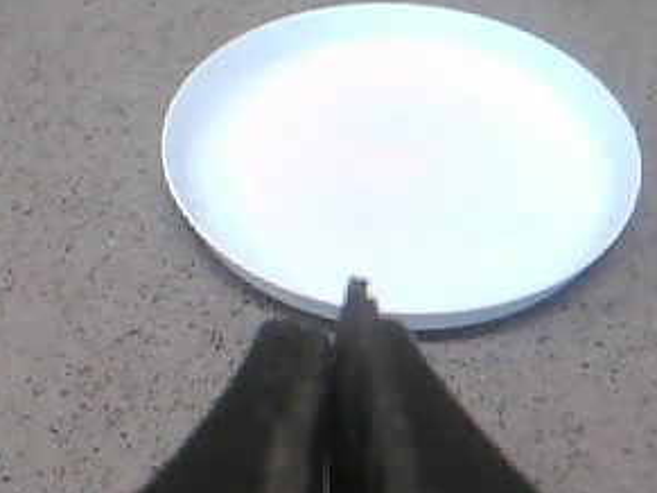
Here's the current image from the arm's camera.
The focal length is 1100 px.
(1) Distance of the surface at (538,175) from camera < 0.23 meters? Yes or no?
Solution: No
(2) At what distance from the camera does the surface at (454,424) appear in m? Reply in plain English.
Solution: The estimated depth of the surface at (454,424) from the camera is 0.097 meters.
(3) The surface at (346,473) or the surface at (287,261): which one is farther away from the camera? Reply in plain English.
Solution: From the camera's viewpoint, the farther of the surface at (346,473) and the surface at (287,261) is the surface at (287,261).
(4) i need the depth for the surface at (294,478)
Give it in m. Reply in plain English.
Solution: Along the camera's viewing axis, the surface at (294,478) is 0.087 meters out.
(5) Distance of the surface at (597,372) from camera < 0.2 meters? Yes or no?
Solution: No
(6) How much distance separates the camera from the surface at (646,279) in m? Reply in plain English.
Solution: From the lens, the surface at (646,279) is about 0.404 meters away.
(7) how far is the surface at (287,261) from the surface at (346,473) in real life
Give it in m. Reply in plain English.
Solution: Taking depth into account, the surface at (346,473) and the surface at (287,261) are 0.296 meters apart.
